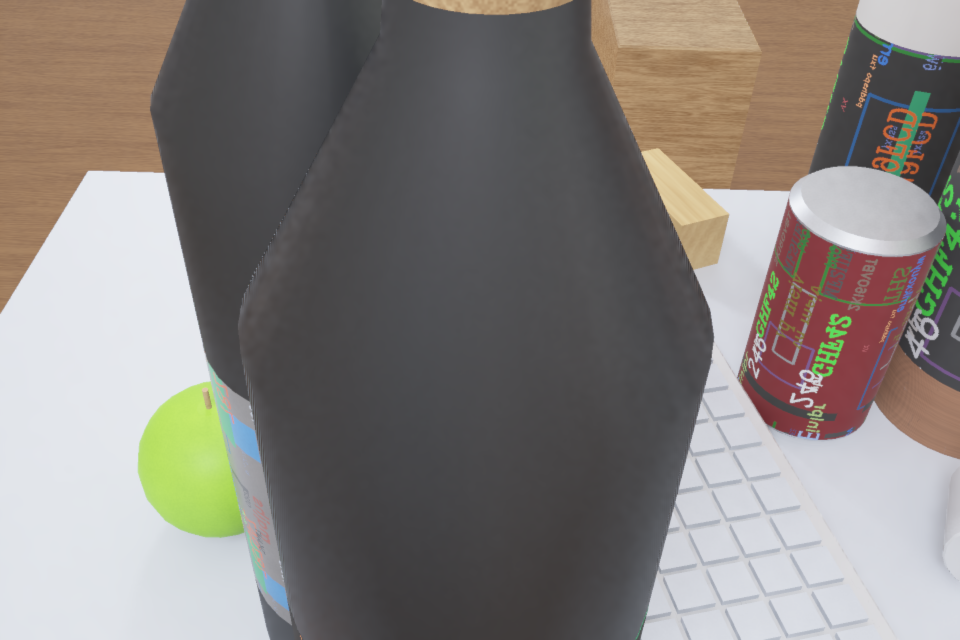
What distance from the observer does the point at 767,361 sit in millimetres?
450

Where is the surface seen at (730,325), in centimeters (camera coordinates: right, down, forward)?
(14.1, 0.3, 53.1)

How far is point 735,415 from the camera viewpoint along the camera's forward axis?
45.6 cm

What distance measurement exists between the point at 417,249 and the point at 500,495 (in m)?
0.04

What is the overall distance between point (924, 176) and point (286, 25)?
16.14 inches

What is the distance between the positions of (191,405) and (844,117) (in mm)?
366

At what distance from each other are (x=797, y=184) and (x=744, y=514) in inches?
5.85

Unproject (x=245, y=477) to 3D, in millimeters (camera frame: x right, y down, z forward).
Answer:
(-73, 49, 294)

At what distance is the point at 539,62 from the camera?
0.427 ft

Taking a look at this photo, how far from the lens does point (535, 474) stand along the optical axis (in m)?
0.14

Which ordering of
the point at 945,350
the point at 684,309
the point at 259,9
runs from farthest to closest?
the point at 945,350 → the point at 259,9 → the point at 684,309

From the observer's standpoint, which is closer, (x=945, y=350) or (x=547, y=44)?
(x=547, y=44)

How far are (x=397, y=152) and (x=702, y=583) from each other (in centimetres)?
29.8

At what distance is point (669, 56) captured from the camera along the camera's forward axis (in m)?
1.77

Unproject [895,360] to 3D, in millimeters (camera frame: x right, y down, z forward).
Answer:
(206, 20, 466)

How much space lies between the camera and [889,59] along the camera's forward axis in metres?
0.47

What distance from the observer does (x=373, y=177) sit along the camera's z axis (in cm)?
13.9

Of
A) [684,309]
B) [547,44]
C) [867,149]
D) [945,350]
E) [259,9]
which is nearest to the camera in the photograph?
[547,44]

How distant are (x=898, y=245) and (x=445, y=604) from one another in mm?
296

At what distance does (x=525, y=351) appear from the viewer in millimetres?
140

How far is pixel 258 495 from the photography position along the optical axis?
11.58 inches

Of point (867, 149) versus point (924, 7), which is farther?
point (867, 149)

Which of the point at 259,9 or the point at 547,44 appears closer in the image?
the point at 547,44
